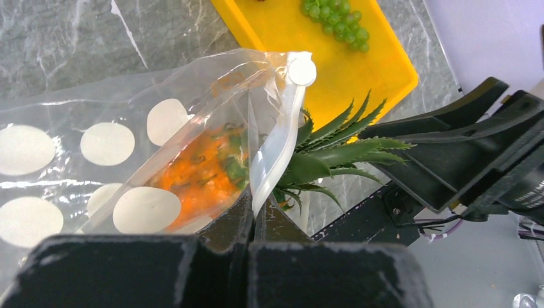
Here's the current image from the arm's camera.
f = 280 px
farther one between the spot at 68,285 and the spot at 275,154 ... spot at 275,154
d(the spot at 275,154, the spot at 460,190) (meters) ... 0.164
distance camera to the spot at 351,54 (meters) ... 0.510
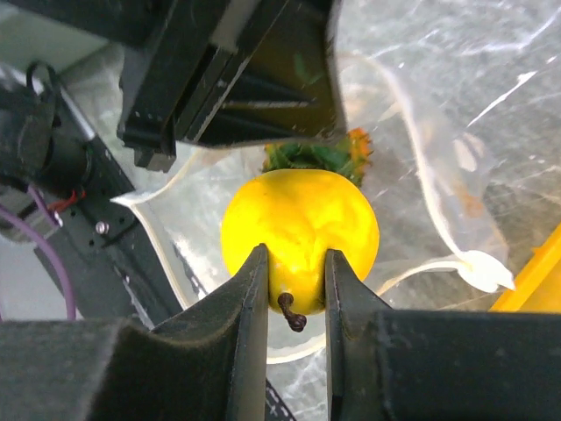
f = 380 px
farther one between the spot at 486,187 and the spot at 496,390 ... spot at 486,187
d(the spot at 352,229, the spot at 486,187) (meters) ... 0.290
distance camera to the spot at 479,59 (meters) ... 0.404
